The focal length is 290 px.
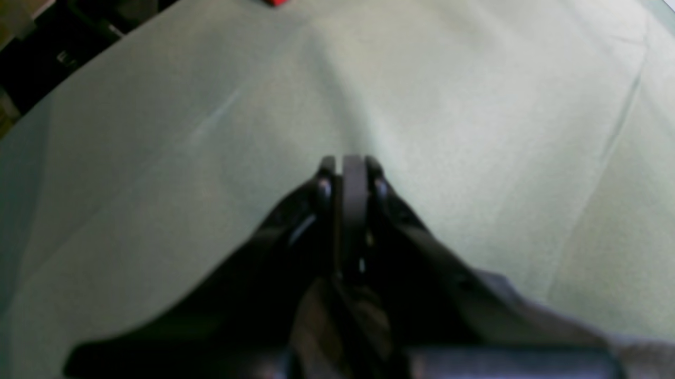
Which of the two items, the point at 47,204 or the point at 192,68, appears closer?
the point at 47,204

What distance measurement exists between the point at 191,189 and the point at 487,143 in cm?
20.4

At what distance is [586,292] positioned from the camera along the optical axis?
17.2cm

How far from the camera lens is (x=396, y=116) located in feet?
0.686

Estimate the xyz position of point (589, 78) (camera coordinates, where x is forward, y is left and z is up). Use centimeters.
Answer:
(22.8, -19.9, 9.2)

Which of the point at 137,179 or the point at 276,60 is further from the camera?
the point at 276,60

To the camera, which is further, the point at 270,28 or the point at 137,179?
the point at 270,28

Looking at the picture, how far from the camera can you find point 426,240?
78 mm

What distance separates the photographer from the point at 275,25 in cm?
23.3

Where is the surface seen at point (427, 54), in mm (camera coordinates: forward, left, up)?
(230, -68, 111)

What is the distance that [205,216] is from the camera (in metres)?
0.178

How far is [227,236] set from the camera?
17.4 centimetres

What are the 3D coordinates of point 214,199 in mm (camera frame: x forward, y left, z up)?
(182, 82, -5)

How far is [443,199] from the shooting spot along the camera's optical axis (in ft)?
0.617

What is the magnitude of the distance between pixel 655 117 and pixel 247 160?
1.020ft

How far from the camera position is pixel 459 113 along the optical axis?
21.2 cm

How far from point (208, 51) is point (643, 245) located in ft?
1.101

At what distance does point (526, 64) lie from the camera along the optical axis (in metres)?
0.231

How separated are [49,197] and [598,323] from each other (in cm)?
34.2

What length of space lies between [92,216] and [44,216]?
2.9 centimetres

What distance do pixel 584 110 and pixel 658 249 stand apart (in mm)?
108
